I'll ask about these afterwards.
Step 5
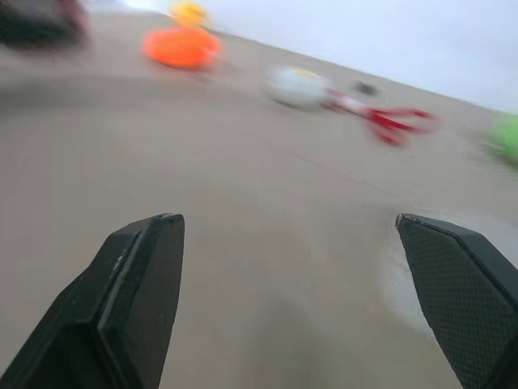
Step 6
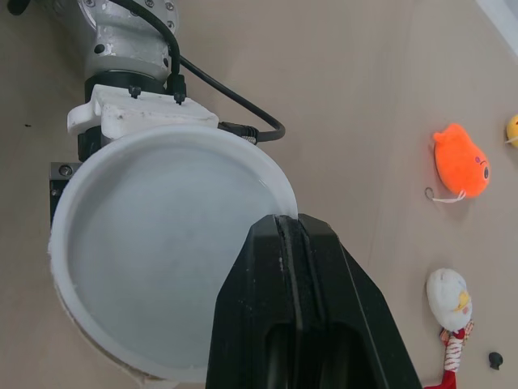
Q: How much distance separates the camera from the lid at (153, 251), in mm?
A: Its depth is about 97 millimeters.
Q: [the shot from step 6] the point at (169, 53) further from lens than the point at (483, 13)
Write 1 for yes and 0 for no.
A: 0
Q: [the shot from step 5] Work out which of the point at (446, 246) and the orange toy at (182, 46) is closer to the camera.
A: I'd say the point at (446, 246).
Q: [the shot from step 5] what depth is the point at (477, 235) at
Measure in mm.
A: I'd estimate 75 millimeters.
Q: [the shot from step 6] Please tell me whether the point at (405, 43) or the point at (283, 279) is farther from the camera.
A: It would be the point at (405, 43).
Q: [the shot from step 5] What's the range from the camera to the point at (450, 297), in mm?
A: 74 millimeters or so.
